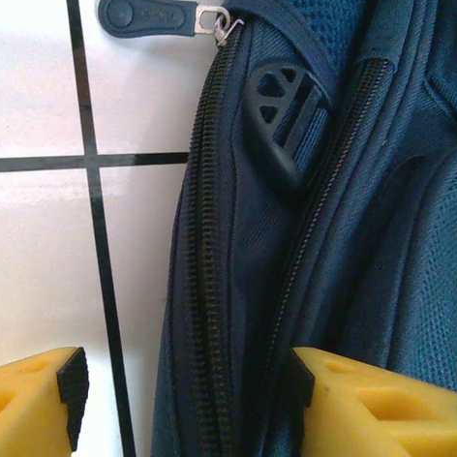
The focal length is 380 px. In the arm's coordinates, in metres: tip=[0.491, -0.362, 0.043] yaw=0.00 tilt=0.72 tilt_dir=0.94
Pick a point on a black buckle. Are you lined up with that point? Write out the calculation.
Black buckle: at (276, 84)
Where the gripper would land if lowered vertically: (184, 366)
Gap right in the image ≈ 0.031 m
Gap up in the image ≈ 0.078 m
Image right, in the arm's axes = (cos(yaw), sin(yaw)) = (cos(0.00), sin(0.00)) = (1.000, 0.000)
Image up, in the arm's axes = (-sin(yaw), cos(yaw)) = (0.000, 1.000)
Move = gap right × image right + gap up × image up = 0.031 × (1.000, 0.000) + 0.078 × (0.000, 1.000) = (0.031, 0.078) m
Target = tip + move = (0.491, -0.362) + (0.031, 0.078) = (0.522, -0.284) m
Length of the move = √(0.031² + 0.078²) = 0.084 m
Lined up (within 0.02 m)? 0.084 ≥ 0.02, so no
